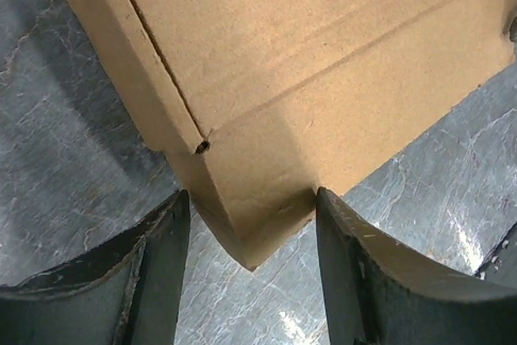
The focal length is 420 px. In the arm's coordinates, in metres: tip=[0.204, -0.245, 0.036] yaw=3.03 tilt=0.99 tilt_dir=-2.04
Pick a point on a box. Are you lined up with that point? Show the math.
Box: pixel (285, 35)
Going straight down, the gripper lands at: (251, 202)
Error right in the image ≈ -0.002 m
Error up in the image ≈ 0.053 m
Image right, in the arm's axes = (cos(yaw), sin(yaw)) = (cos(3.03), sin(3.03)) = (-0.994, 0.111)
Image up, in the arm's axes = (-sin(yaw), cos(yaw)) = (-0.111, -0.994)
Move = error right × image right + error up × image up = -0.002 × (-0.994, 0.111) + 0.053 × (-0.111, -0.994) = (-0.004, -0.053) m
New position = tip + move = (0.204, -0.245) + (-0.004, -0.053) = (0.200, -0.298) m
Length of the move = √((-0.004)² + (-0.053)²) = 0.053 m
Lined up (within 0.02 m)? 0.053 ≥ 0.02, so no
